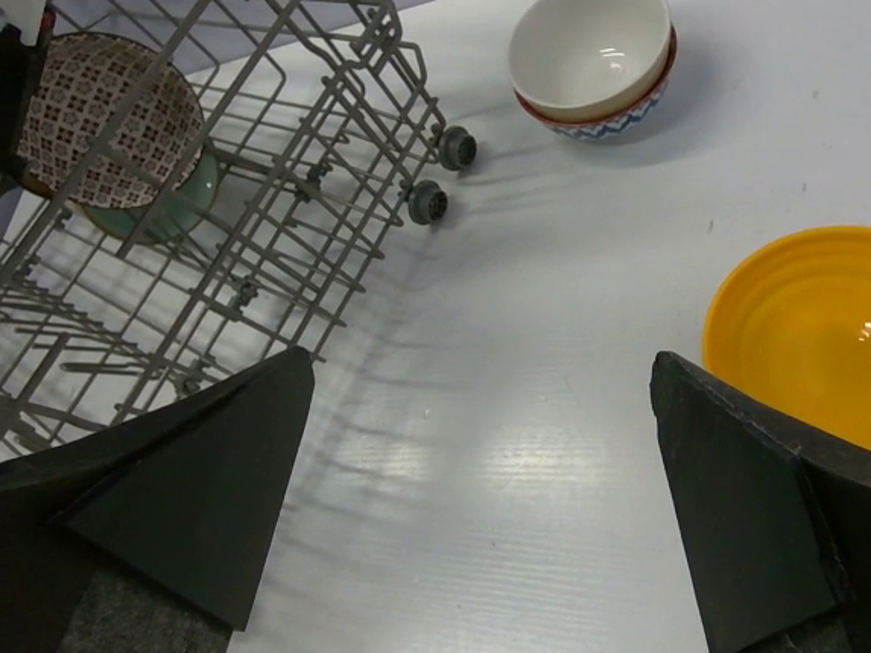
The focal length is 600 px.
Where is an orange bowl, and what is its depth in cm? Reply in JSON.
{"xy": [844, 333], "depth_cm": 31.2}
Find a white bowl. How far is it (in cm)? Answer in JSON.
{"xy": [592, 44], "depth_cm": 45.3}
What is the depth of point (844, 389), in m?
0.304
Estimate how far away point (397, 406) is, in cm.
43.3
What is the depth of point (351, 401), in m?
0.449
